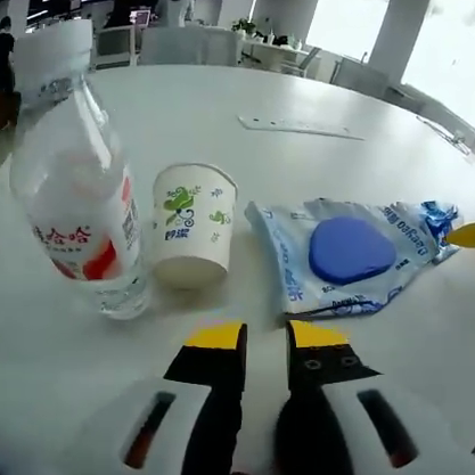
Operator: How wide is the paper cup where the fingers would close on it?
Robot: 5.7 cm
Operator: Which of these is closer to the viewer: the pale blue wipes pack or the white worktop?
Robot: The pale blue wipes pack
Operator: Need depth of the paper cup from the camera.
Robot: 14.9 cm
